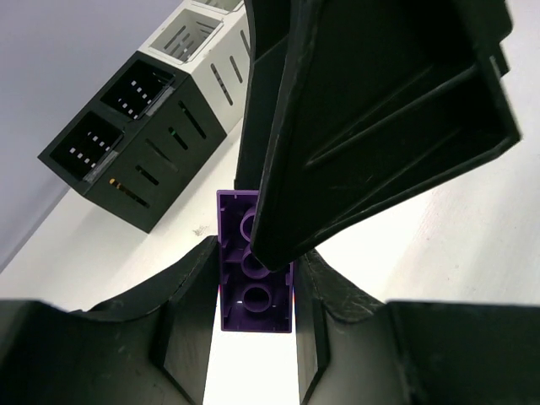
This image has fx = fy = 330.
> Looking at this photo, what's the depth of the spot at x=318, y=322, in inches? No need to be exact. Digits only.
3
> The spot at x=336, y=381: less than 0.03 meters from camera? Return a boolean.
false
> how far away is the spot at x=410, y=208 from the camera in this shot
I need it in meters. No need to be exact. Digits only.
0.39
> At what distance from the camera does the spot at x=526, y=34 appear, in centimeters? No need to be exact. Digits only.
44
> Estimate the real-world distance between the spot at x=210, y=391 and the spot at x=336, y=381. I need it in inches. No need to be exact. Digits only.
14
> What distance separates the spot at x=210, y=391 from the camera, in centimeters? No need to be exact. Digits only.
37
